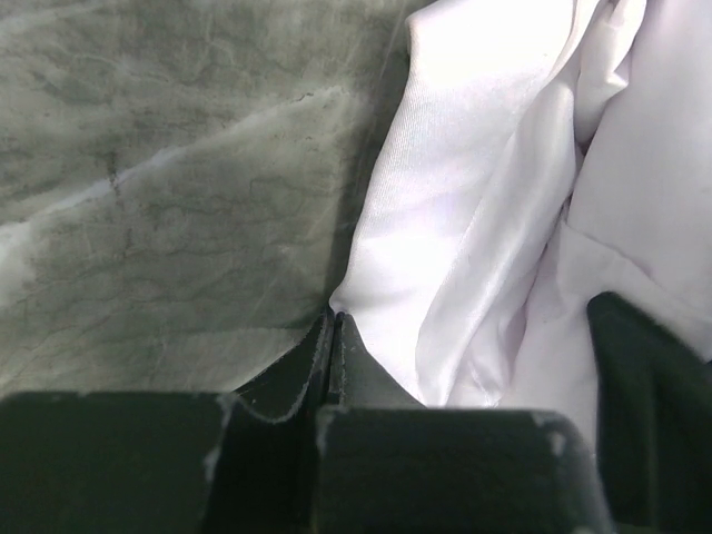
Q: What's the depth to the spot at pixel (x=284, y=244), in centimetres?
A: 12.3cm
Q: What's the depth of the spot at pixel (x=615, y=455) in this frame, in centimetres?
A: 14.3cm
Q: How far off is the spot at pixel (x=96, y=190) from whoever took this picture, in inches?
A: 3.4in
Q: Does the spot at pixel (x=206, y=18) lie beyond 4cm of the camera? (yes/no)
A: Yes
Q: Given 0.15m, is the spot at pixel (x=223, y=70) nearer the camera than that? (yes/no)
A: Yes
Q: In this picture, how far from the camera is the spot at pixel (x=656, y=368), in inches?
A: 5.3in
